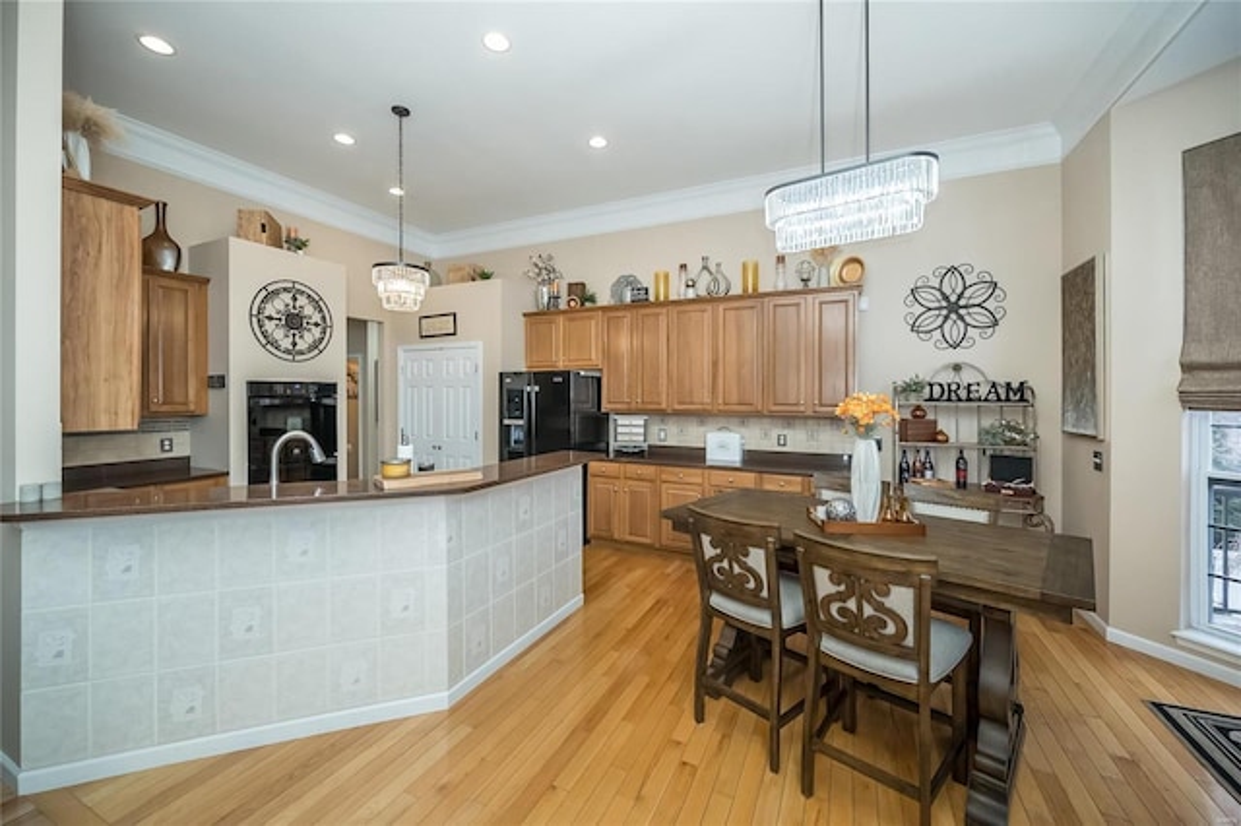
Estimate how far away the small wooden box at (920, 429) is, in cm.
368.2
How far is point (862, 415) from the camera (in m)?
2.18
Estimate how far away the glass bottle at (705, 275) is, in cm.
470.7
